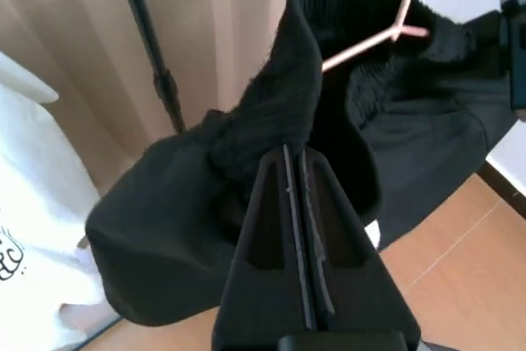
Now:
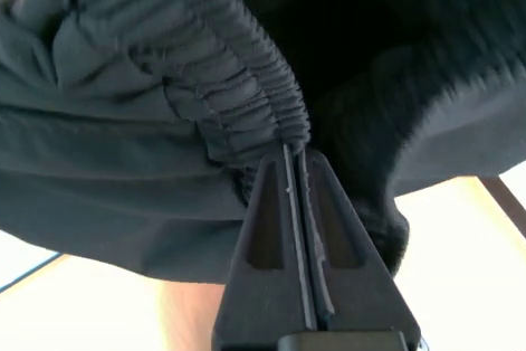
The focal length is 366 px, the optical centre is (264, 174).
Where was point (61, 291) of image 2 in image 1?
[125, 348]
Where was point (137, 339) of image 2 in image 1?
out of view
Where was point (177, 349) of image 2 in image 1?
out of view
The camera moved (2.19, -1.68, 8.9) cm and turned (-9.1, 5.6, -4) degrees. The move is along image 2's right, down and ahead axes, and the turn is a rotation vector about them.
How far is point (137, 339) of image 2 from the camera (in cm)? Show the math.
Same point in image 1: out of view, so can't triangulate
Depth ≈ 109.1 cm
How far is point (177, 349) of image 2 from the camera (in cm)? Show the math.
Same point in image 1: out of view, so can't triangulate
Depth ≈ 109.3 cm
